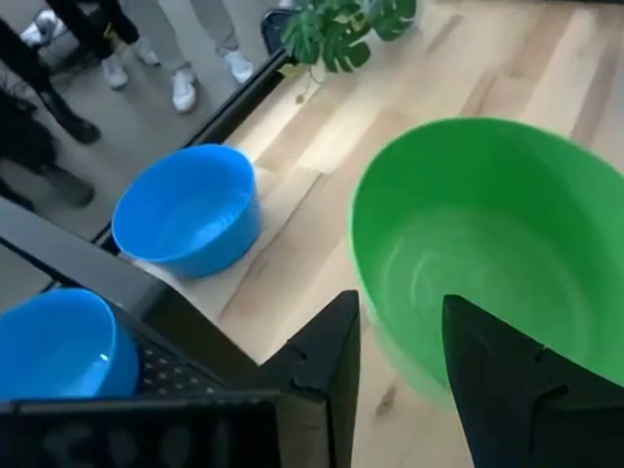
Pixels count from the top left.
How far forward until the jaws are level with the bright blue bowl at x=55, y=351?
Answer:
Roughly 0.162m.
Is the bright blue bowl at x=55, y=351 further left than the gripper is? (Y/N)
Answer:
Y
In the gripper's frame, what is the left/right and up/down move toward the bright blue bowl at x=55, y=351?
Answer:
0.240m to the left, then 0.128m down.
